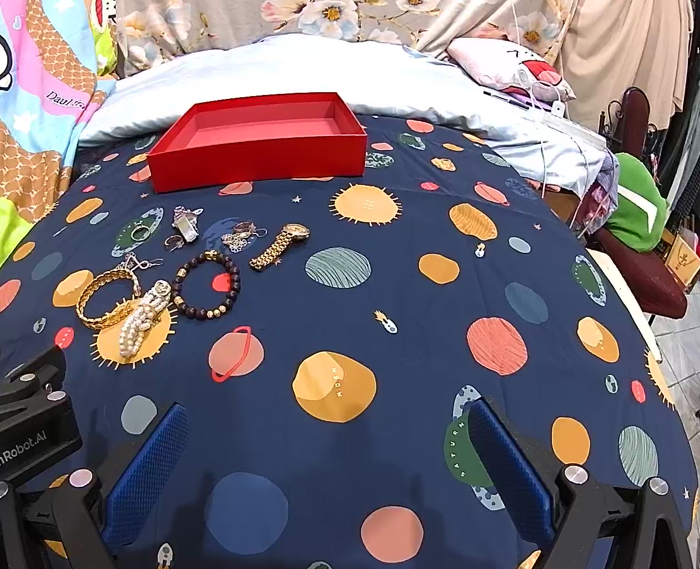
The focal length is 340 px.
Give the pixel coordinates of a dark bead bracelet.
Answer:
(209, 290)

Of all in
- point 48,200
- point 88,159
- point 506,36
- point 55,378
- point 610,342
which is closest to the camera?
point 55,378

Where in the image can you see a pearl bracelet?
(142, 318)

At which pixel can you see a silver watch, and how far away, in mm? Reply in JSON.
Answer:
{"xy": [186, 224], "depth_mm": 273}

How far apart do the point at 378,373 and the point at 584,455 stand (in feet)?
0.48

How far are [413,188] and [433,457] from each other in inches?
11.13

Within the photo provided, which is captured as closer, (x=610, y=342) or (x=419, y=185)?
(x=610, y=342)

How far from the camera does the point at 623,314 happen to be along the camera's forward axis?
254mm

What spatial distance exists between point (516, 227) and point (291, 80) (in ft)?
1.87

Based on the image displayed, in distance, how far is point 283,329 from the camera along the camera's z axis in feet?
0.71

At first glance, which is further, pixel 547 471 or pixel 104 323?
pixel 104 323

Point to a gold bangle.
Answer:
(109, 296)

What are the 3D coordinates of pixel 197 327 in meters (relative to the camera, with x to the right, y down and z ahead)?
(-0.101, 0.027, 0.213)

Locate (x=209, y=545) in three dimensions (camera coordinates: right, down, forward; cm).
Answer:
(-6.5, 12.2, 11.7)

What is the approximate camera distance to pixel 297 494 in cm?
14.3

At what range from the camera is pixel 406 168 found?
40.8 centimetres

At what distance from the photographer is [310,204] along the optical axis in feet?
1.08

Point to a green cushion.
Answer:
(633, 207)

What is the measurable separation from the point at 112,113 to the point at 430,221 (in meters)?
0.65

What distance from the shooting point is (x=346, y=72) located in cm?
77.2

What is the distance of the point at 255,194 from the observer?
1.110ft

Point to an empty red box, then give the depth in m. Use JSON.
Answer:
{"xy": [261, 140], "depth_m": 0.324}

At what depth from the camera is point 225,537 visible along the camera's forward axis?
4.79 inches
